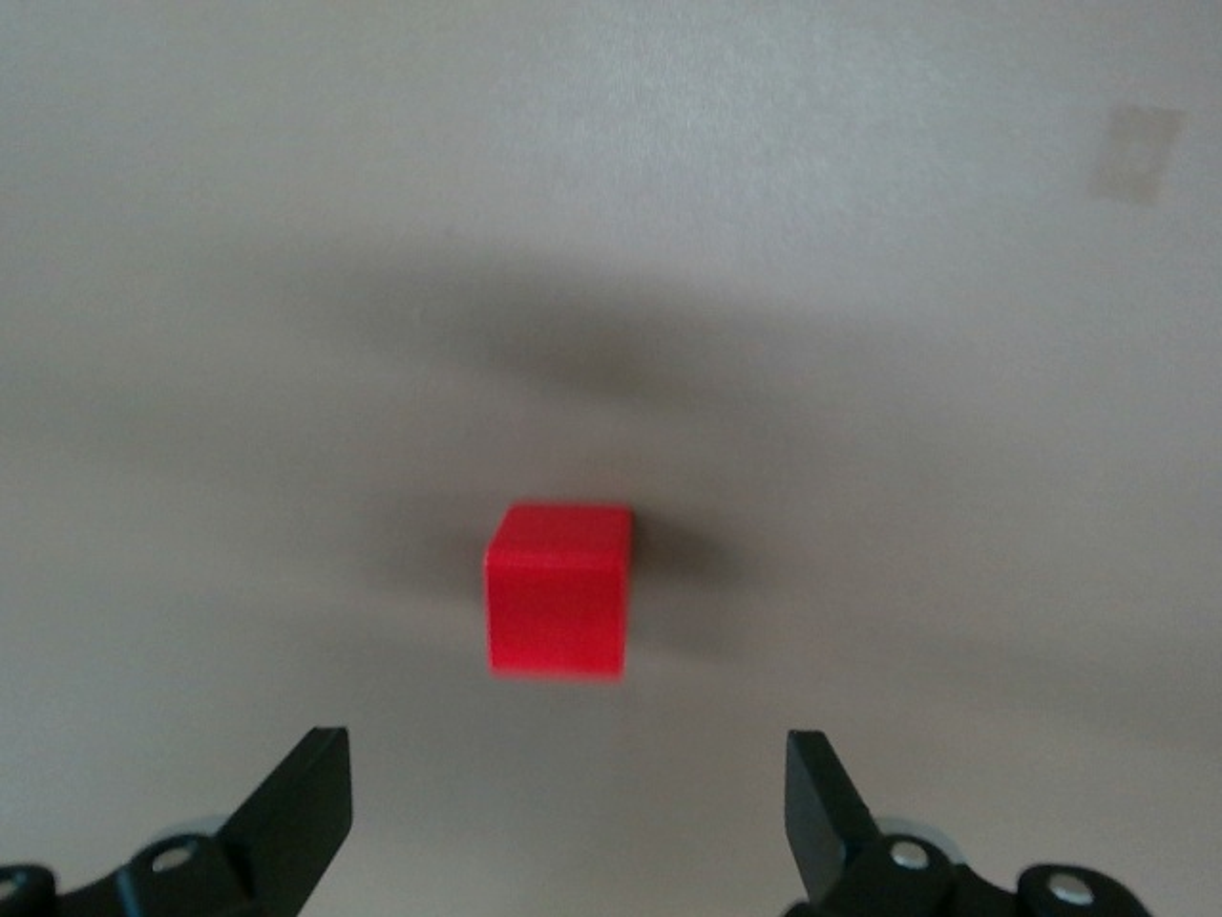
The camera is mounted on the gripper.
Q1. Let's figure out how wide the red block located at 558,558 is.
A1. 0.047 m

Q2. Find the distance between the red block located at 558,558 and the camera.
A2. 0.247 m

